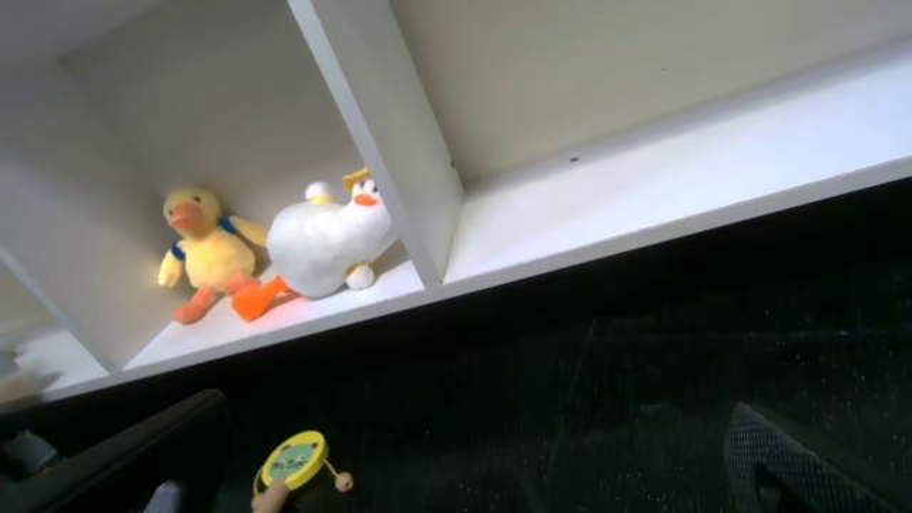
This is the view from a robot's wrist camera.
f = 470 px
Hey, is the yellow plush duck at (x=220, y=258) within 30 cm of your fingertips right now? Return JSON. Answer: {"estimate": false}
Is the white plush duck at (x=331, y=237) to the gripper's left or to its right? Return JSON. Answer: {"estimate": "left"}
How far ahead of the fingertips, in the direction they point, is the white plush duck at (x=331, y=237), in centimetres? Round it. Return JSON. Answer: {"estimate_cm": 24}
